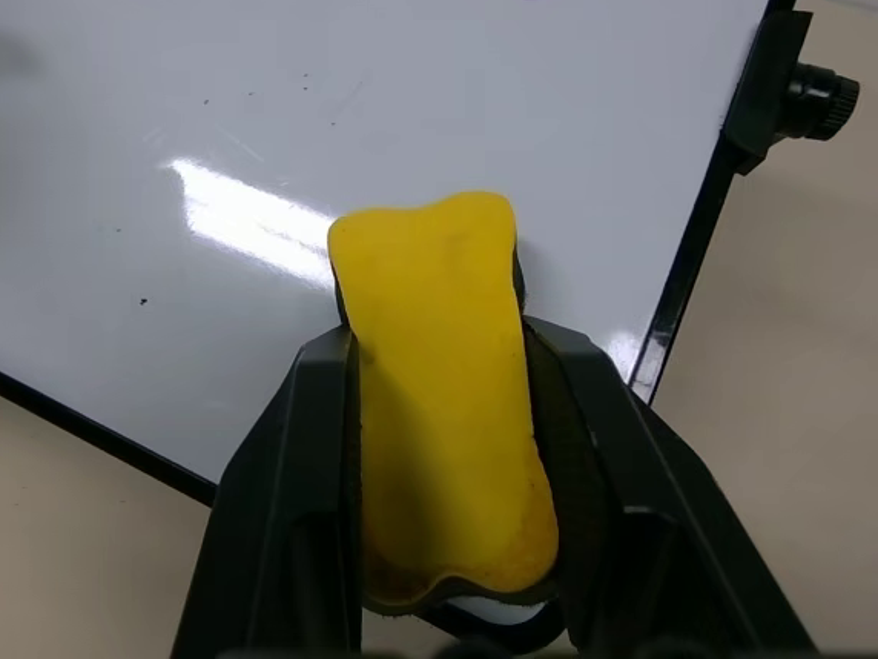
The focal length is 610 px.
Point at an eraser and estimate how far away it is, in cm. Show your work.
Pixel: (442, 381)
Edge pixels: (423, 206), (465, 589)
Apparent size = √((465 − 423)² + (589 − 206)²) = 385 px
True size ≈ 6.2 cm
Distance from the camera = focal length × true size / apparent size = 610 × 6.2 / 385 = 9.8 cm
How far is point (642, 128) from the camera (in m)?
0.133
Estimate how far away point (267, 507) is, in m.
0.064
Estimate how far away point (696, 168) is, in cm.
12.9
